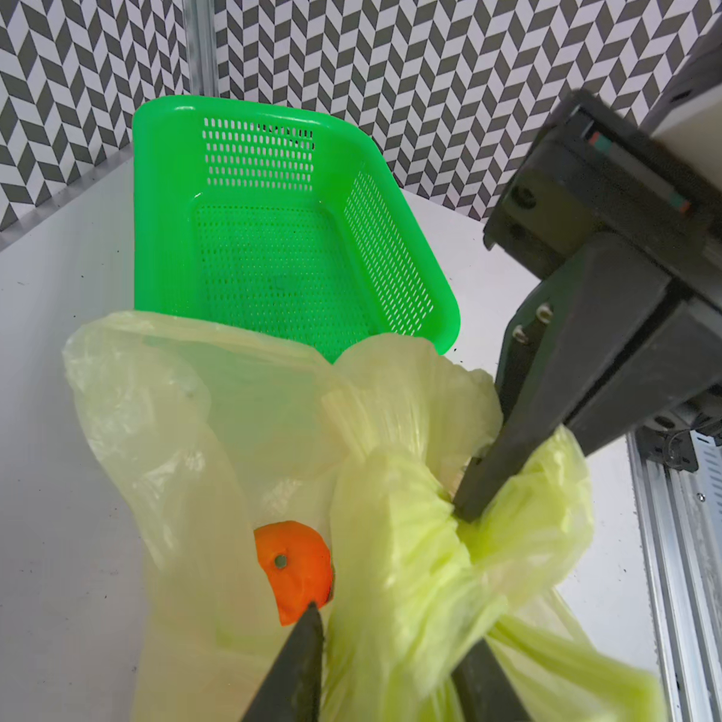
If I wanted my jaws lined up with the bag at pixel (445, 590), how far would I slide sideways?
My estimate is 1.5 cm to the right.
How far above or below the gripper's pointing line does the bag sit in the in-hand camera?
It's 2.1 cm up.
